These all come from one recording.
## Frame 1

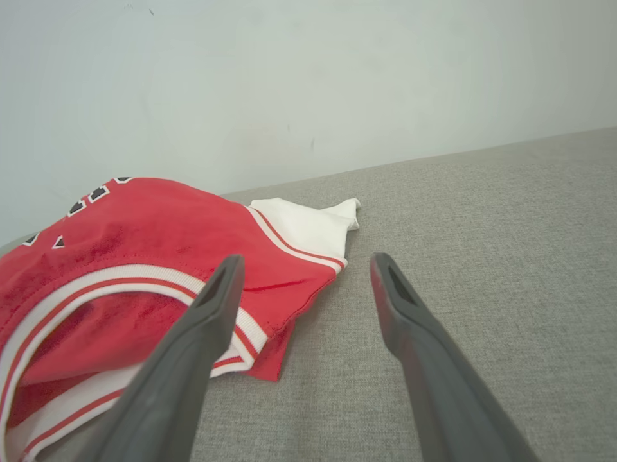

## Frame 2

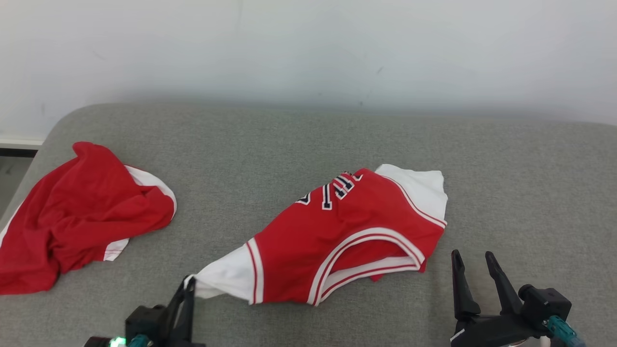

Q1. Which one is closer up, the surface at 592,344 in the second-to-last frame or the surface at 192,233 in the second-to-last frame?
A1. The surface at 592,344 in the second-to-last frame

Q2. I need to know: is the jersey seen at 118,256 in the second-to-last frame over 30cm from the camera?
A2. No

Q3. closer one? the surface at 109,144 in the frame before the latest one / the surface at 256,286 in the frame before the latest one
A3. The surface at 256,286 in the frame before the latest one

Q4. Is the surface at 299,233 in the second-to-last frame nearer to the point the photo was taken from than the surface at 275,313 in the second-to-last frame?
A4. No

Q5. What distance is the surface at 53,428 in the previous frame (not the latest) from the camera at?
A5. Roughly 17.4cm

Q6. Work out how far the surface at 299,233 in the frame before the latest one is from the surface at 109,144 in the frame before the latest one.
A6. Roughly 54.1cm

